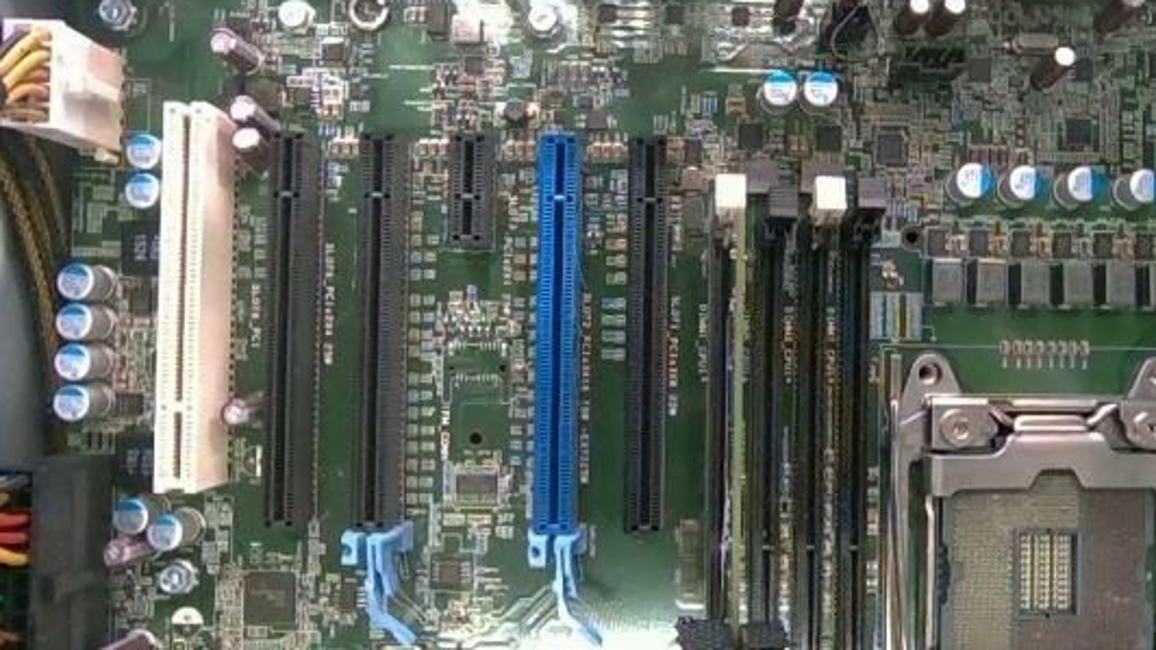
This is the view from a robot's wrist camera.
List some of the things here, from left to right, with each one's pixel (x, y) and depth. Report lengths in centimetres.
cylindrical capacitor: [72, 361]; 19.1 cm
cylindrical capacitor: [74, 320]; 19.1 cm
cylindrical capacitor: [77, 281]; 19.2 cm
cylindrical capacitor: [179, 529]; 19.3 cm
white PCI slot: [192, 392]; 18.7 cm
cylindrical capacitor: [235, 51]; 19.2 cm
black PCIe slot: [294, 222]; 19.7 cm
black PCIe slot: [383, 161]; 20.0 cm
black PCIe slot: [648, 172]; 20.1 cm
cylindrical capacitor: [778, 90]; 19.7 cm
cylindrical capacitor: [970, 183]; 20.0 cm
cylindrical capacitor: [1022, 185]; 19.9 cm
cylindrical capacitor: [1052, 68]; 19.9 cm
cylindrical capacitor: [1081, 185]; 20.0 cm

